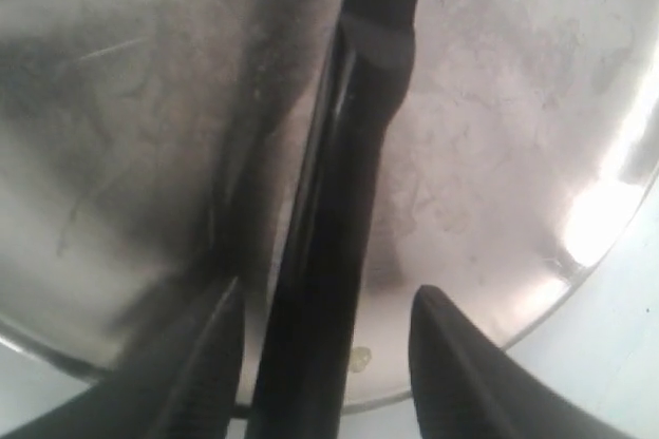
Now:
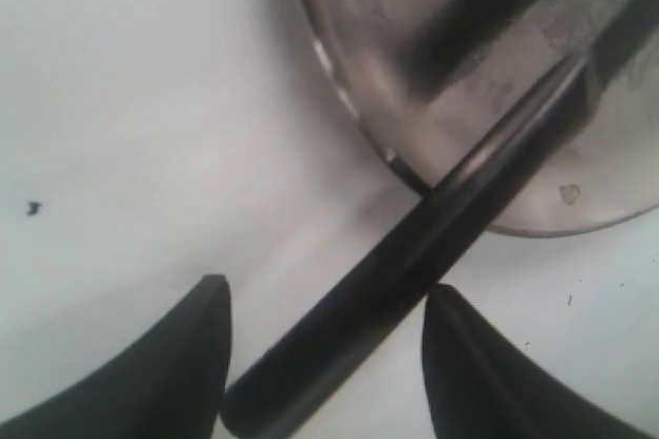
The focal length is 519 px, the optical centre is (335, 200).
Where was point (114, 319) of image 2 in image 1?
out of view
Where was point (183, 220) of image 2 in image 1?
out of view
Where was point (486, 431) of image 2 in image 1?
on the gripper
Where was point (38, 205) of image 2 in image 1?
out of view
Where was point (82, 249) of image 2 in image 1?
out of view
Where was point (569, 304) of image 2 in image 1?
out of view
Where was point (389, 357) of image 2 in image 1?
out of view
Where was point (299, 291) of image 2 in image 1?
out of view
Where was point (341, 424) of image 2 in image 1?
out of view
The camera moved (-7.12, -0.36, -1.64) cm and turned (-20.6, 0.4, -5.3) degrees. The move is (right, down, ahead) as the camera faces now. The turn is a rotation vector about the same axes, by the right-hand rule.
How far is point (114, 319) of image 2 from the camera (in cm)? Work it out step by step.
Same point in image 1: out of view, so can't triangulate
Depth ≈ 12.2 cm
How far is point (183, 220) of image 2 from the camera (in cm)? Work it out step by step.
Same point in image 1: out of view, so can't triangulate
Depth ≈ 11.8 cm
